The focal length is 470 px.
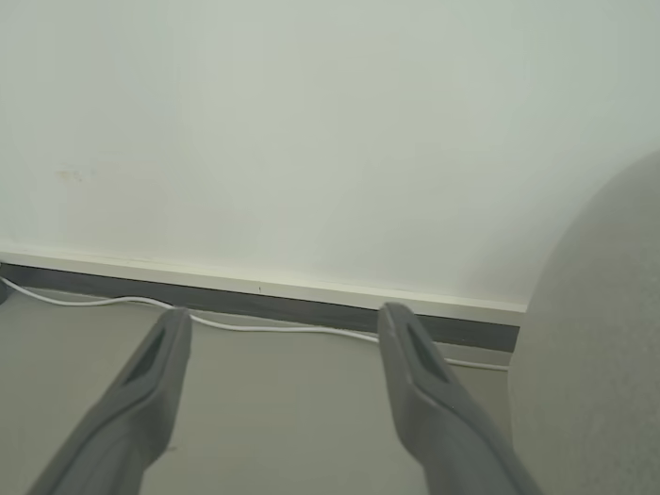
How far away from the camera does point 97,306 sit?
71.2 centimetres

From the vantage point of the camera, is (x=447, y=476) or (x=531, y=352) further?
(x=531, y=352)

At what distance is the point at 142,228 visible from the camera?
65.0 centimetres

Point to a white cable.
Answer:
[255,328]

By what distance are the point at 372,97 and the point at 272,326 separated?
0.349 metres

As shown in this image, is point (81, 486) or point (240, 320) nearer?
point (81, 486)

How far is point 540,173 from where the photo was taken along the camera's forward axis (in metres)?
0.506

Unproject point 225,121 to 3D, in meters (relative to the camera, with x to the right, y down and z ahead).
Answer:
(-0.121, -0.145, 0.532)

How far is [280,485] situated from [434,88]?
0.431 metres

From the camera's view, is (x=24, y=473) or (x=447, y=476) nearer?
(x=447, y=476)

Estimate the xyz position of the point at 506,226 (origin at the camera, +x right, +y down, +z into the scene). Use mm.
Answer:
(196, -23, 549)

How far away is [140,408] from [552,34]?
47.1 cm

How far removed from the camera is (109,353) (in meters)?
0.624

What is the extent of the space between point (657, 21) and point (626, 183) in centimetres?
17.9

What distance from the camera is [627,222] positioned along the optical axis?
0.296m

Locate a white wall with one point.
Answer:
(278, 90)

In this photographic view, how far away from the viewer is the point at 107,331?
662 millimetres

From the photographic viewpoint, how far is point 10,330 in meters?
0.664

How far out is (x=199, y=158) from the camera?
0.566m
